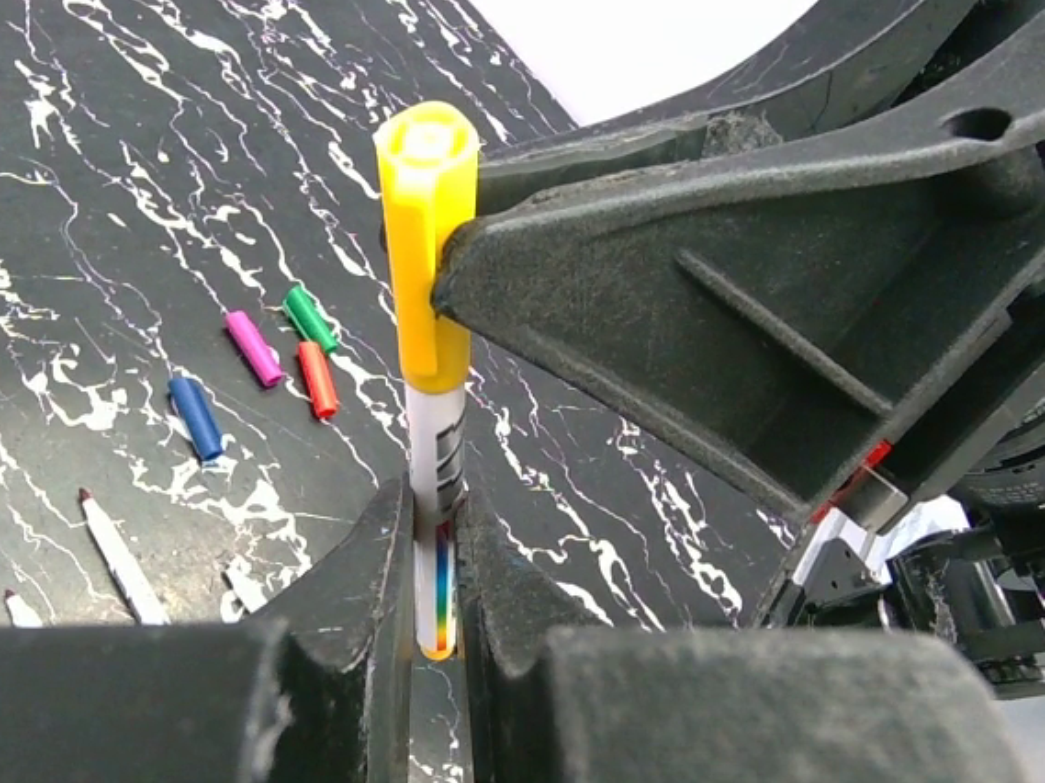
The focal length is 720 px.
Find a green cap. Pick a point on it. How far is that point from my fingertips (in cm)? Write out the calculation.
Where the fingertips would meet: pixel (435, 504), depth ≈ 14.9 cm
Green cap: pixel (300, 306), depth ≈ 40.0 cm
Forward = object depth − fingertip depth = 40.0 − 14.9 = 25.1 cm
Right of the fingertips ≈ -7.8 cm
Down from the fingertips ≈ -7.8 cm
Total distance = √(forward² + right² + down²) = √(25.1² + (-7.8)² + (-7.8)²) = 27.4 cm
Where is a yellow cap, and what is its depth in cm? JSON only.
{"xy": [426, 149], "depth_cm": 8.8}
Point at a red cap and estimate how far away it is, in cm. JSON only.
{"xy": [313, 361], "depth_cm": 38.5}
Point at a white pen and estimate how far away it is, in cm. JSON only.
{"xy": [123, 568], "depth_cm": 29.2}
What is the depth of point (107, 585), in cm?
29.3
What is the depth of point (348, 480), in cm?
37.2
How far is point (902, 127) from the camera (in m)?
0.10
